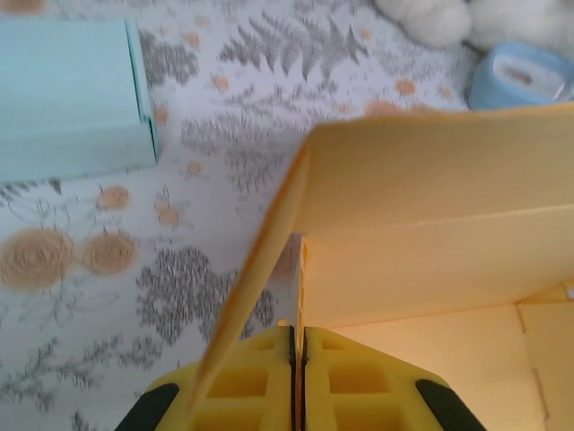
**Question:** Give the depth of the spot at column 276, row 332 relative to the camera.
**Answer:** approximately 85 millimetres

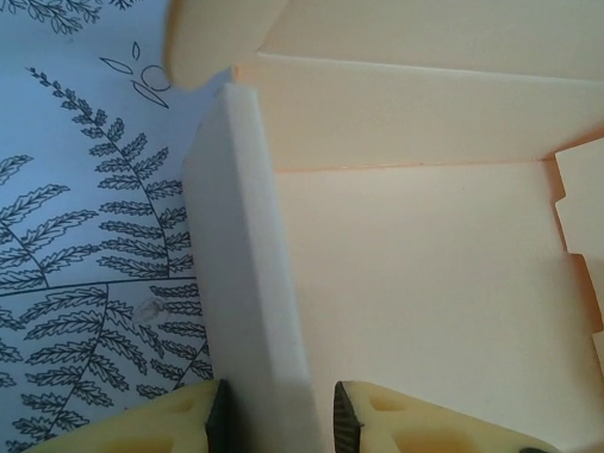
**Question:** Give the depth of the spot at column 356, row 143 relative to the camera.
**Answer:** approximately 115 millimetres

